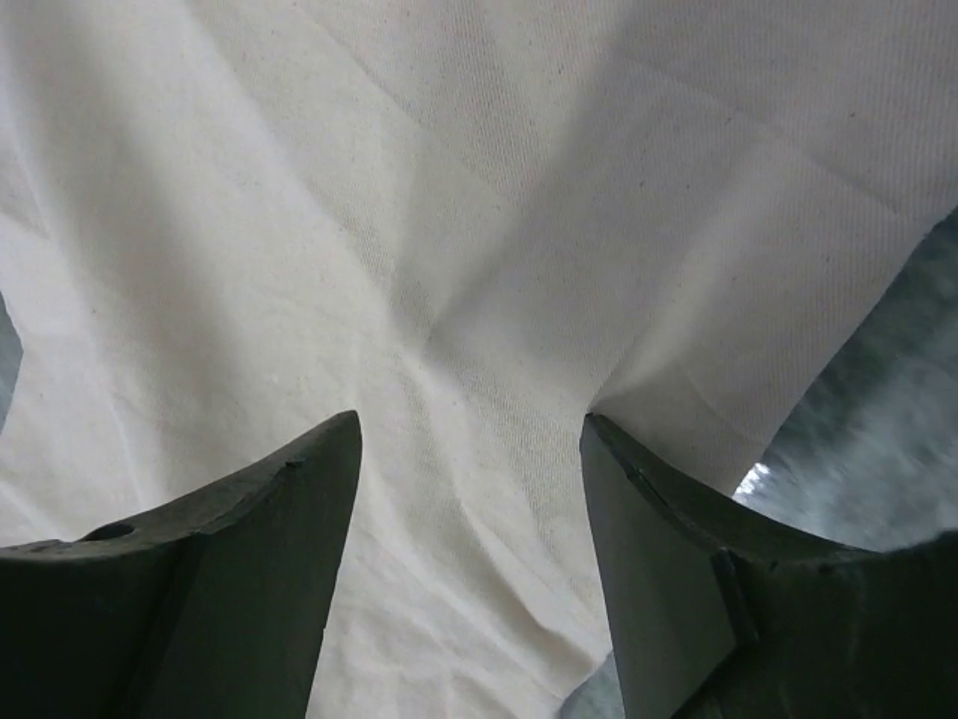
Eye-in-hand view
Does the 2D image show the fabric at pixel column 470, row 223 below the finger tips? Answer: no
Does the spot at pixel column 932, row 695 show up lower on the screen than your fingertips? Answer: yes
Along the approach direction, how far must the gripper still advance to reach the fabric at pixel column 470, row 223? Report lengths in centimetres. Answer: 3 cm
